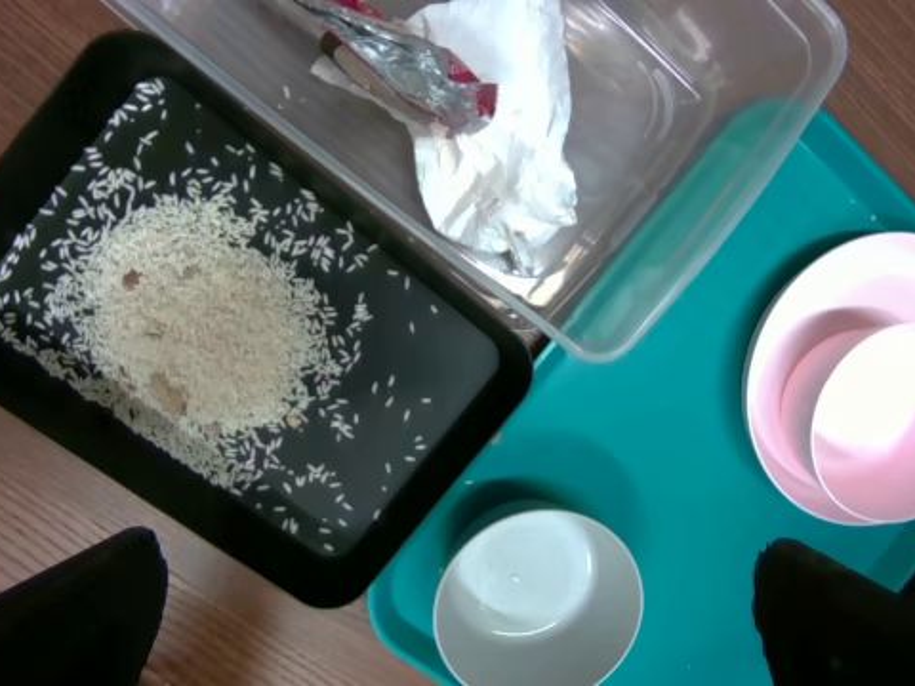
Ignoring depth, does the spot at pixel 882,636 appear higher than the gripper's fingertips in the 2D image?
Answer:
no
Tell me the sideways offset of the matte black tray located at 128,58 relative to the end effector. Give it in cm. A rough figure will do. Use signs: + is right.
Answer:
-17
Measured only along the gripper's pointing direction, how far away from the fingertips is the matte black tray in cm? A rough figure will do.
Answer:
28
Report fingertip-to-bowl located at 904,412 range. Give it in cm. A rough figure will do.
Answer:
43
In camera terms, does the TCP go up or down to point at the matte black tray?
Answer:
up
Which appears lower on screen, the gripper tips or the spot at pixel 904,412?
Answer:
the gripper tips
